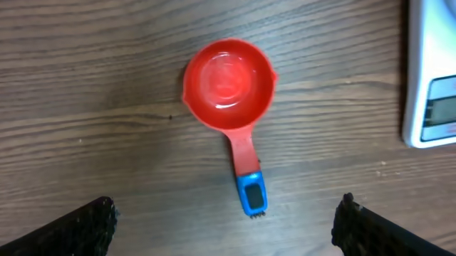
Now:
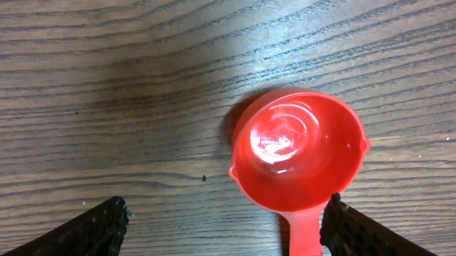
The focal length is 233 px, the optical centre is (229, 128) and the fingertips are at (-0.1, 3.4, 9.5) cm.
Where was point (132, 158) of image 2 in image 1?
[115, 103]
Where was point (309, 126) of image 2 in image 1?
[242, 70]
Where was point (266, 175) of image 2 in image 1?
[214, 109]
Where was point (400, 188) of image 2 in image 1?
[318, 122]
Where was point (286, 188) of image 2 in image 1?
[228, 116]
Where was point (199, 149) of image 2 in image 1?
[165, 94]
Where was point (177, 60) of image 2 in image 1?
[145, 28]
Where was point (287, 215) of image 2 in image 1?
[228, 133]
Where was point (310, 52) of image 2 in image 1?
[241, 20]
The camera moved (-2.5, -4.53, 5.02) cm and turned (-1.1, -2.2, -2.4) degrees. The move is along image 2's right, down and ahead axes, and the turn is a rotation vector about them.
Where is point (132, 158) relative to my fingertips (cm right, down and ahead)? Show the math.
Match in image 1: (115, 103)
Lens distortion: small
Without the rotation = (115, 103) rotated by (1.1, 2.2, 2.4) degrees = (127, 94)
Shift in y = 94 - 158 = -64 px
Pixels from centre = 94 - 128 = -34 px
Depth = (focal length * move down - pixels from centre * move ahead) / shift = (233 * (-4.53) - (-34) * 5.02) / (-64) = (-1055.49 - (-170.68)) / (-64) = -884.81 / (-64) = 13.8 cm
Right of the camera = (x - centre x) * depth / focal length = (132 - 229) * 13.8 / 233 = -5.7 cm
Down from the camera = (y - centre y) * depth / focal length = (158 - 128) * 13.8 / 233 = 1.8 cm
From the fingertips = (right, down, depth) - fingertips = (-5.7, 1.8, 13.8) - (-0.1, 3.4, 9.5) = (-5.6, -1.6, 4.3) cm
Between the fingers? no
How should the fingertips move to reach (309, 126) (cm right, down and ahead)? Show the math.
Match in image 1: (242, 70)
Lens distortion: small
Without the rotation = (242, 70) rotated by (1.1, 2.2, 2.4) degrees = (254, 66)
Shift in y = 66 - 126 = -60 px
Pixels from centre = 66 - 128 = -62 px
Depth = (focal length * move down - pixels from centre * move ahead) / shift = (233 * (-4.53) - (-62) * 5.02) / (-60) = (-1055.49 - (-311.24)) / (-60) = -744.25 / (-60) = 12.4 cm
Right of the camera = (x - centre x) * depth / focal length = (309 - 229) * 12.4 / 233 = 4.3 cm
Down from the camera = (y - centre y) * depth / focal length = (126 - 128) * 12.4 / 233 = -0.1 cm
From the fingertips = (right, down, depth) - fingertips = (4.3, -0.1, 12.4) - (-0.1, 3.4, 9.5) = (4.4, -3.5, 2.9) cm
Between the fingers? no
